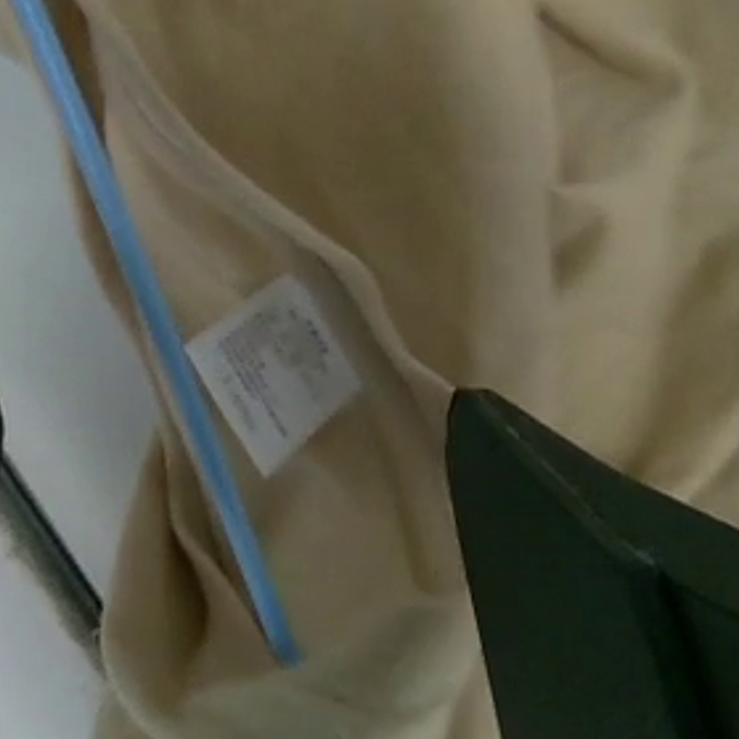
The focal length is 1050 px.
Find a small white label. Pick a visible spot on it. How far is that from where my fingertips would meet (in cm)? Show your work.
Where the fingertips would meet: pixel (222, 411), depth ≈ 14.9 cm
Small white label: pixel (271, 364), depth ≈ 22.5 cm
Forward = object depth - fingertip depth = 22.5 - 14.9 = 7.6 cm
Right of the fingertips ≈ 0.9 cm
Down from the fingertips ≈ 0.1 cm
Distance = sqrt(forward^2 + right^2 + down^2) = sqrt(7.6^2 + 0.9^2 + 0.1^2) = 7.7 cm
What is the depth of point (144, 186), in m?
0.215
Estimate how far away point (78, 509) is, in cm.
31.2
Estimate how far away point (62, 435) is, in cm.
31.2
